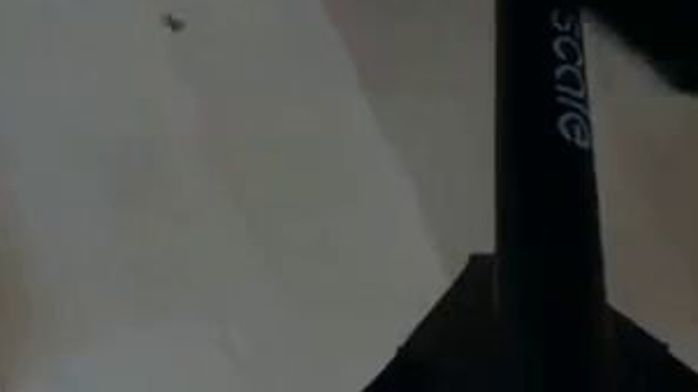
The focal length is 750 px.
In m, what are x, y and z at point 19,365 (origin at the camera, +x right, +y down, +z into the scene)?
(-0.090, 0.046, 0.222)

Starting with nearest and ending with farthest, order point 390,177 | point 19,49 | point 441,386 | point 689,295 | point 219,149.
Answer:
point 441,386, point 689,295, point 390,177, point 219,149, point 19,49

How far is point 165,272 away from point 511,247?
0.415ft

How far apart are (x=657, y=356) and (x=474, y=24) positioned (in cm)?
7.9

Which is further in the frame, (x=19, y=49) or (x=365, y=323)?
(x=19, y=49)

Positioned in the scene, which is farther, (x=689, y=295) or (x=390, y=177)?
(x=390, y=177)

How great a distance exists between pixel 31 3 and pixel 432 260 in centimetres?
12.8

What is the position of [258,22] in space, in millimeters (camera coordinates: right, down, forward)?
(-19, -37, 161)

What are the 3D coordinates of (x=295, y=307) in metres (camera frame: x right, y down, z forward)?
(-0.011, 0.024, 0.166)

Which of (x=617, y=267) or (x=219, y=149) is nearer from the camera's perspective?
(x=617, y=267)

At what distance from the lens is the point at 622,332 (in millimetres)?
77

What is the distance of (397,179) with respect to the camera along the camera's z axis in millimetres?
148

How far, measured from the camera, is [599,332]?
0.07 m

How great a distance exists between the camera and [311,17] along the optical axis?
154 mm

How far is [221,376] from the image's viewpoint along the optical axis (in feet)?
0.59

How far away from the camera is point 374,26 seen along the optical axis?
14.6 centimetres

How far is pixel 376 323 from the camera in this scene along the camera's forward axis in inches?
6.09

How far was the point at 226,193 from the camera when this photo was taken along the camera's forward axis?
0.565ft

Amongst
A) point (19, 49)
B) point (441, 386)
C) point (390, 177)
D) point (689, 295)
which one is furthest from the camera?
point (19, 49)

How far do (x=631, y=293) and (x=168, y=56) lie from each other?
0.11m

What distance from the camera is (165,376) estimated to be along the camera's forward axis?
0.624ft

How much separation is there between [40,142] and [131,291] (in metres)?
0.05
